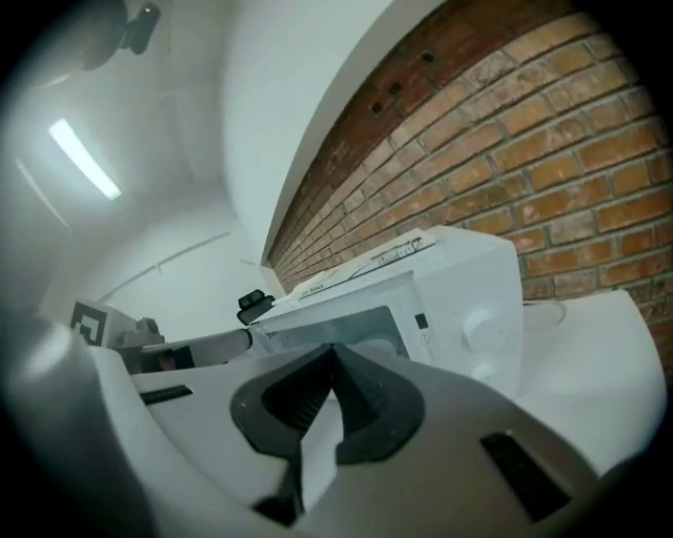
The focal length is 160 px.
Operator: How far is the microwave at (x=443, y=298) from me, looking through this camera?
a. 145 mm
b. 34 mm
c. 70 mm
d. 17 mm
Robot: a
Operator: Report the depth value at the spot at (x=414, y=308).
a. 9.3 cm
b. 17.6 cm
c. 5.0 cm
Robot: b
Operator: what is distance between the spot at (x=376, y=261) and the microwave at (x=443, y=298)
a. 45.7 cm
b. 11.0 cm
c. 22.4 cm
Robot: b
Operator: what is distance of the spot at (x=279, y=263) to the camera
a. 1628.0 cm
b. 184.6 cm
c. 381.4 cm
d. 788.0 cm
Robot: b
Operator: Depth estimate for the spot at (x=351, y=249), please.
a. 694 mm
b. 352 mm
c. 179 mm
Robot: a
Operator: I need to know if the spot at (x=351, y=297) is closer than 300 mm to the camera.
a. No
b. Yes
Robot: b
